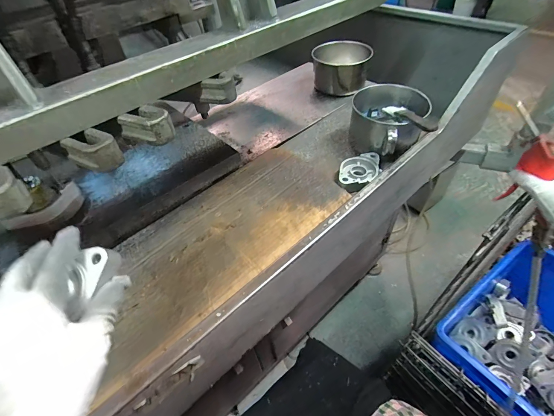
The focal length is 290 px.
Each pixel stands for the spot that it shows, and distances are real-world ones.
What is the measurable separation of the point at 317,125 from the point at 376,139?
0.516 feet

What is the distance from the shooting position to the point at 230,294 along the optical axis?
0.377 metres

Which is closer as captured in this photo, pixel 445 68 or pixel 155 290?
pixel 155 290

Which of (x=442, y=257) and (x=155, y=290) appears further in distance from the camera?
(x=442, y=257)

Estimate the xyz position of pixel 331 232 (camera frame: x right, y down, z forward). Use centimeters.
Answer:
(7.9, 3.5, 42.6)

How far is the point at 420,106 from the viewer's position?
53.7 centimetres

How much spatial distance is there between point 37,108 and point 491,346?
939 millimetres

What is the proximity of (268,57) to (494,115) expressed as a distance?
4.803ft

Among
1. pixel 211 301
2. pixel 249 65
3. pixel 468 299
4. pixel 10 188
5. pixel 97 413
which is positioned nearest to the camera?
pixel 10 188

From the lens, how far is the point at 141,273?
40.8 centimetres

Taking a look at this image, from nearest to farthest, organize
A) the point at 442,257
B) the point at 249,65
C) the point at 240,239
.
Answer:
the point at 240,239, the point at 249,65, the point at 442,257

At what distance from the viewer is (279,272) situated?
15.22 inches

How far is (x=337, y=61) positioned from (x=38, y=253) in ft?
2.423

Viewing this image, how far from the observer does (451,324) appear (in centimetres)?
76.3

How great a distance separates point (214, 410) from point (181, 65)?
1.018m

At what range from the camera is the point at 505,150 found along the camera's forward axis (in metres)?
0.822

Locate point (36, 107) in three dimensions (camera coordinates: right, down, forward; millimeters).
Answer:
(-204, -86, 250)

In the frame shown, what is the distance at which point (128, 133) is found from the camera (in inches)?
12.04

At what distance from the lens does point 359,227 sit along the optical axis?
20.16 inches

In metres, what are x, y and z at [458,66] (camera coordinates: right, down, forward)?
(0.469, -0.367, 0.761)

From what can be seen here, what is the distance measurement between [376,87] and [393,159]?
0.464 ft

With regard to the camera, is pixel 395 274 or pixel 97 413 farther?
pixel 395 274

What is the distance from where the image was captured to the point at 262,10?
36.9 cm
